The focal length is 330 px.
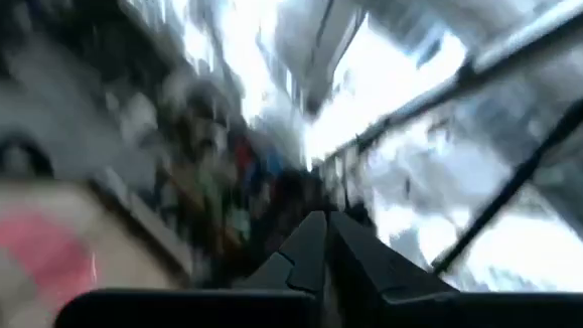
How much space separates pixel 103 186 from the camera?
773 millimetres

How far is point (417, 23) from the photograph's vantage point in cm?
250.7

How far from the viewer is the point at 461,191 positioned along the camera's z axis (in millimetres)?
3577

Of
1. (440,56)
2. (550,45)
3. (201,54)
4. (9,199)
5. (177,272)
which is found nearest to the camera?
(9,199)

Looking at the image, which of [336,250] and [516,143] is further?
[516,143]

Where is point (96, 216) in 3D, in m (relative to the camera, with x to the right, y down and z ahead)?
(-0.401, 0.109, 0.675)

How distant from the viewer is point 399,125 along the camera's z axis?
2734mm

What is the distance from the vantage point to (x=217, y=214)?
6.111 feet

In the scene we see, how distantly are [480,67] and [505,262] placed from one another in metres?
2.604

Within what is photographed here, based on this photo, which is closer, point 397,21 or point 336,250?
point 336,250

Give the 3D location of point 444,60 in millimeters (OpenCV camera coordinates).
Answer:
(1220, -822, 2562)

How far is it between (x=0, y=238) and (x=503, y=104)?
2715 millimetres

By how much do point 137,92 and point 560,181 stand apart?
15.204 feet

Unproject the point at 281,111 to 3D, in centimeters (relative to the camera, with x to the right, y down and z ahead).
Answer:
(-12.7, -67.8, 421.6)

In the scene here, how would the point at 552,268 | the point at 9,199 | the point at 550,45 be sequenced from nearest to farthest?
the point at 9,199 → the point at 550,45 → the point at 552,268

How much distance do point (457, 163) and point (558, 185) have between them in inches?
48.17

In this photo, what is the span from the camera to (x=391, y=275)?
0.207 ft

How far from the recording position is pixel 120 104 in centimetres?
435.5

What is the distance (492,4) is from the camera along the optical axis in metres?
2.116

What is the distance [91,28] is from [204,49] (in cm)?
155.1

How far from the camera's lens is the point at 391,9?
8.463 ft

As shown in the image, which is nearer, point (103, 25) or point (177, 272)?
point (177, 272)

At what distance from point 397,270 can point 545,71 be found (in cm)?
274.8
